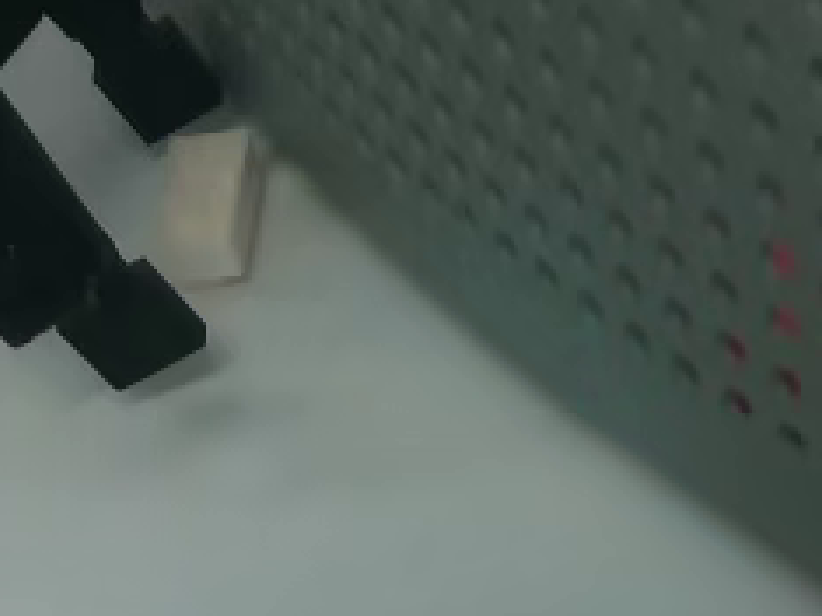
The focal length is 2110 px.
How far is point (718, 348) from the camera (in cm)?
28.3
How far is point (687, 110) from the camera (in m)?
0.254
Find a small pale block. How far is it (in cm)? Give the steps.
Pixel: (218, 204)
Opposite edges: (162, 206), (264, 206)
Apparent size = 264 − 162 = 102 px
Actual size ≈ 1.9 cm
Depth = focal length × actual size ÷ apparent size = 2110 × 1.9 ÷ 102 = 39.3 cm
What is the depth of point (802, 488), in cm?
28.8
